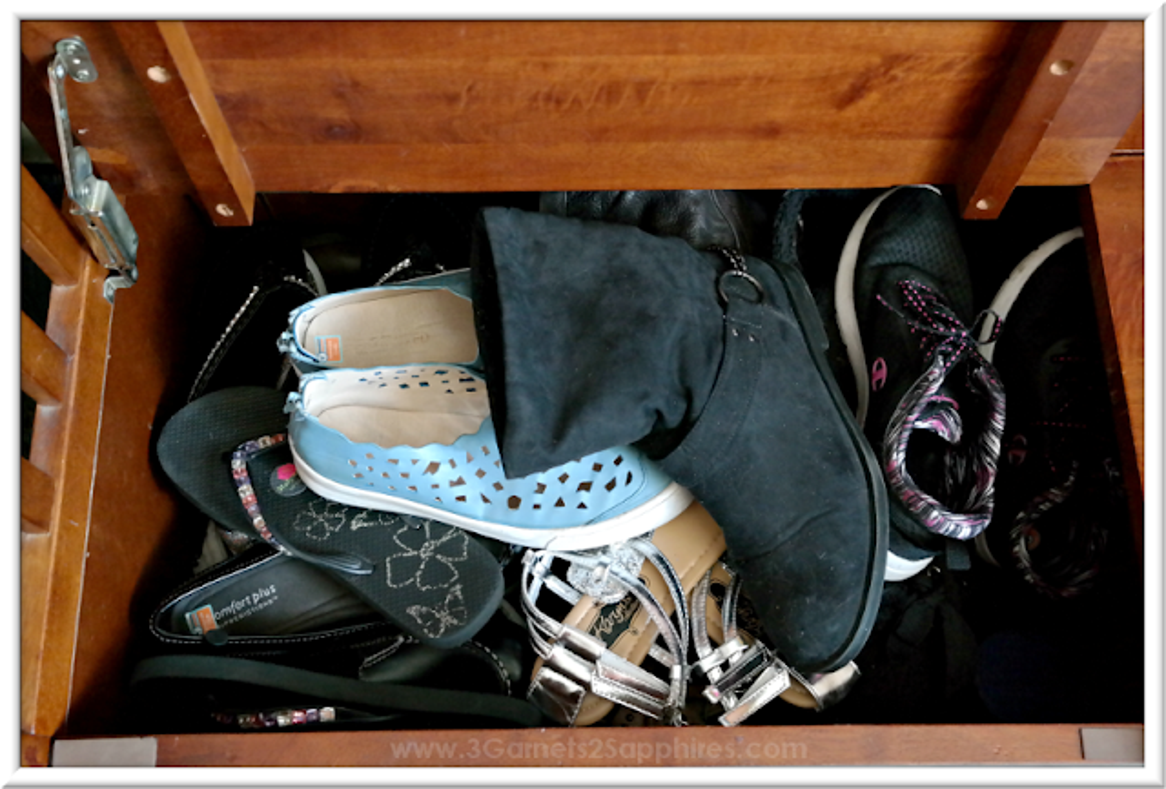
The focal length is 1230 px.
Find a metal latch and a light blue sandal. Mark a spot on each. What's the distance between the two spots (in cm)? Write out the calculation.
Metal latch: at (88, 184), depth ≈ 70.1 cm
Light blue sandal: at (463, 463), depth ≈ 77.8 cm
Difference in the image plane ≈ 26.4 cm
Depth difference = 77.8 - 70.1 = 7.7 cm
Total distance = sqrt(difference in the image plane^2 + depth difference^2) = sqrt(26.4^2 + 7.7^2) = 27.5 cm
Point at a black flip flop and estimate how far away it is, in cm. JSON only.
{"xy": [308, 698], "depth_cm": 76.9}
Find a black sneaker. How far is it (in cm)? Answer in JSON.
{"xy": [919, 374], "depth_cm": 79.7}
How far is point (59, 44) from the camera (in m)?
0.65
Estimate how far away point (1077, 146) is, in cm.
71.0
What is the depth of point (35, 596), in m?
0.70
